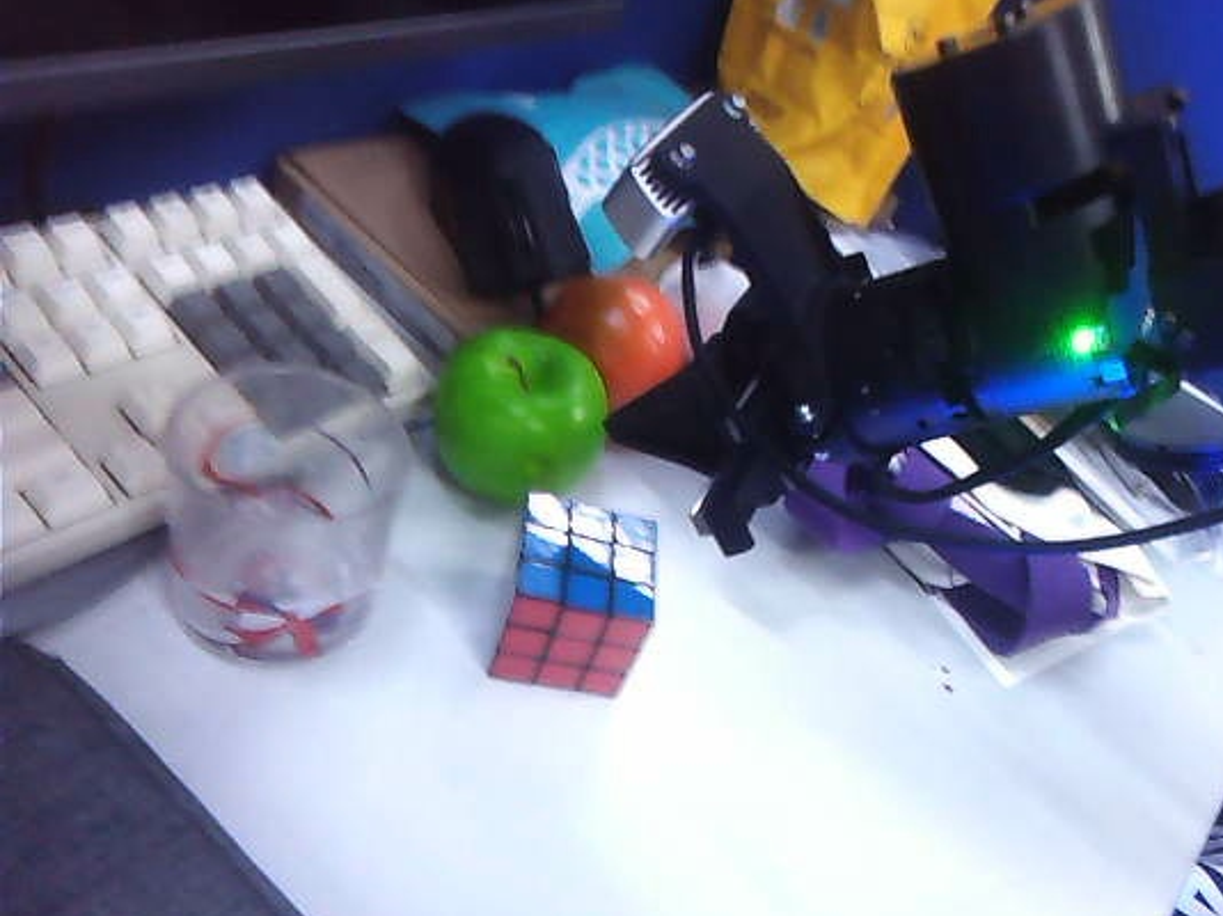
Query: The cube at (582, 612): how wide? (in cm)
Result: ~5.5 cm.
Query: Compute the depth of the cube at (582, 612) in camera coordinates. (in cm)
Result: ~40.5 cm.
Query: Any idea how far the cube at (582, 612) is from the apple at (521, 397)? (in cm)
Result: ~11.3 cm.
